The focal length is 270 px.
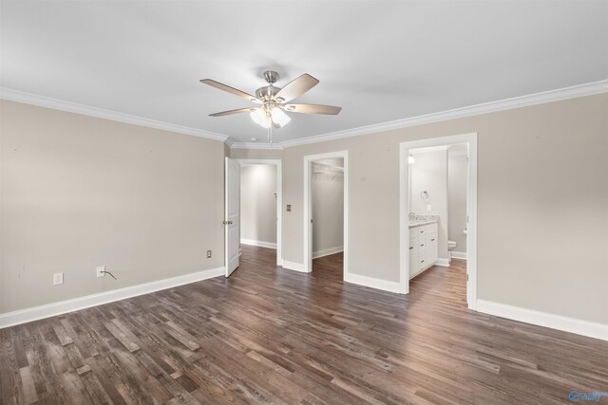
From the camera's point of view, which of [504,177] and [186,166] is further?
[186,166]

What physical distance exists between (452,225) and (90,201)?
22.6 ft

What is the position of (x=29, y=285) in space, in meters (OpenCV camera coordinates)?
(-3.00, 0.90, 3.00)

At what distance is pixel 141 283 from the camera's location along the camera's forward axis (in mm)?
3828

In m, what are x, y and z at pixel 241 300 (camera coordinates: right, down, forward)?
(-0.82, 1.28, 3.60)

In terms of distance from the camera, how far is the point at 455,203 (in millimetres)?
6355

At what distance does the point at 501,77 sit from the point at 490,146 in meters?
0.97

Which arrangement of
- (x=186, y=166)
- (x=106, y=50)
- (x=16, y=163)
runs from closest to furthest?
(x=106, y=50), (x=16, y=163), (x=186, y=166)

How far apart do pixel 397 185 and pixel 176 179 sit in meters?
3.31

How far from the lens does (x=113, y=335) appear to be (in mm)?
2682

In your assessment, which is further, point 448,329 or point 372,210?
point 372,210

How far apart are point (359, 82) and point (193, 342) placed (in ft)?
9.49

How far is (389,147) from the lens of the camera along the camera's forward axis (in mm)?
4004

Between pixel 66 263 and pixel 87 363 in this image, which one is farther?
pixel 66 263

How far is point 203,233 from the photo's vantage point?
15.0 feet

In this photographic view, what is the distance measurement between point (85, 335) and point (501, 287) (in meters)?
4.44

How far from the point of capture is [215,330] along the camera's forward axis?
2.78 m

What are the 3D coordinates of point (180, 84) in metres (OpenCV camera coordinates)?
(-1.20, -1.15, 2.67)

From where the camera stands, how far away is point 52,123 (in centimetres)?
315

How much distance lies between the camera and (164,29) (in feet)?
5.97

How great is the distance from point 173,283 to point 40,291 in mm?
1471

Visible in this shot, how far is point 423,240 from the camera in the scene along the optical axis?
16.0 ft

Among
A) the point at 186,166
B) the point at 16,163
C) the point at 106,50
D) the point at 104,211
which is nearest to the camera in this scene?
the point at 106,50
